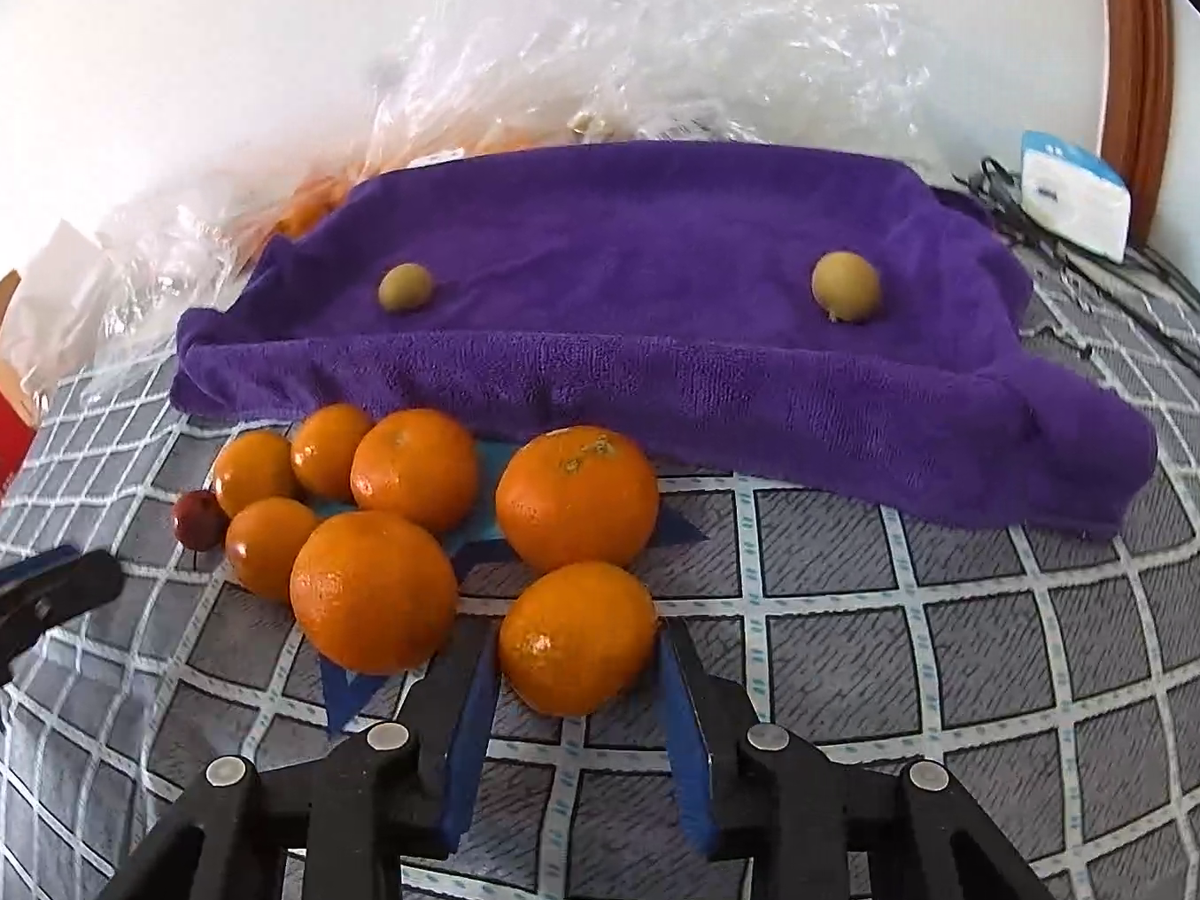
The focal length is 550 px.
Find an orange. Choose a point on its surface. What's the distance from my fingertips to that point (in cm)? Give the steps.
Where the fingertips would meet: at (582, 645), depth: about 12.9 cm
Orange: at (578, 493), depth: about 12.6 cm
Ahead = object depth - fingertip depth = 12.6 - 12.9 = -0.3 cm
Right of the fingertips: about -0.1 cm
Down from the fingertips: about -3.7 cm
Straight-line distance = sqrt(ahead^2 + right^2 + down^2) = sqrt((-0.3)^2 + (-0.1)^2 + (-3.7)^2) = 3.7 cm
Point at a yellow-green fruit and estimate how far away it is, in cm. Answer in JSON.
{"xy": [844, 282], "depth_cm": 17.2}
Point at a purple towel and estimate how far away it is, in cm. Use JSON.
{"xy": [618, 285], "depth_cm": 21.9}
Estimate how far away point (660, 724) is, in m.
0.114
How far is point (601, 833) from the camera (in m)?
0.099
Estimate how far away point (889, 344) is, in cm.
17.3
